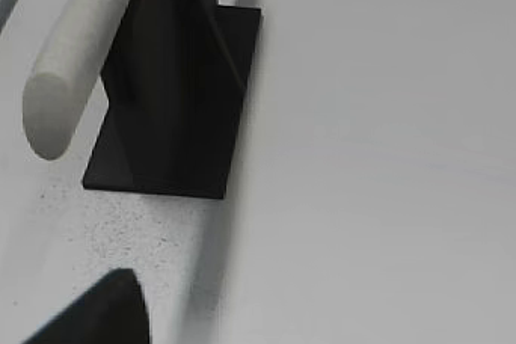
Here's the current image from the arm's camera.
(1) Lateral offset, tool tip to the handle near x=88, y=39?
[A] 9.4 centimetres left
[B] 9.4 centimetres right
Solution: A
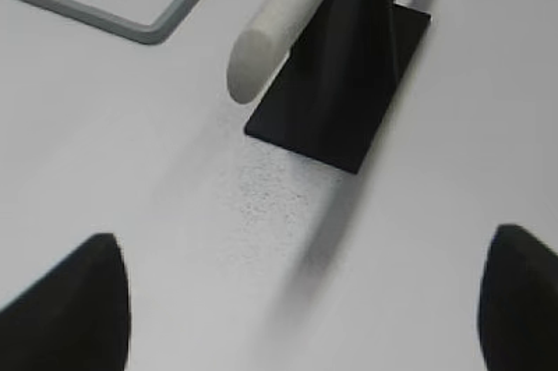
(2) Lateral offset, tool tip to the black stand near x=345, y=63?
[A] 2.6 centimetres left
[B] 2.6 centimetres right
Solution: B
